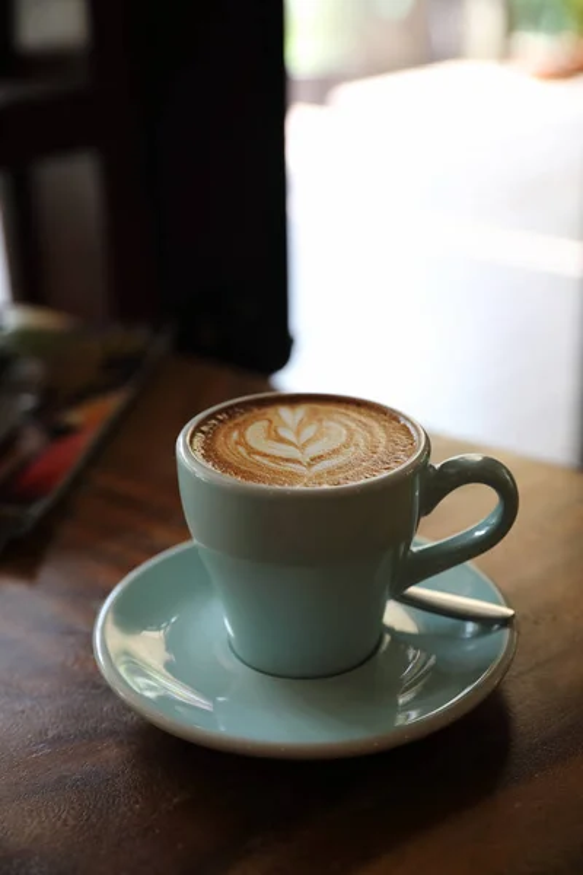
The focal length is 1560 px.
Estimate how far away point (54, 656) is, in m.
0.58
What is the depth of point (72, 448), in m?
0.74
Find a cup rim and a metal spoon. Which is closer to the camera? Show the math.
Cup rim: pixel (299, 489), depth ≈ 50.4 cm
Metal spoon: pixel (456, 605), depth ≈ 56.5 cm
Comparison: 50.4 < 56.5
Closer to the camera: cup rim
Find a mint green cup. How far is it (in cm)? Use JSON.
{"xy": [325, 550], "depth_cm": 50.7}
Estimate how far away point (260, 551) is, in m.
0.51
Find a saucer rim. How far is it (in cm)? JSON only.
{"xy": [293, 748], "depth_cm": 49.3}
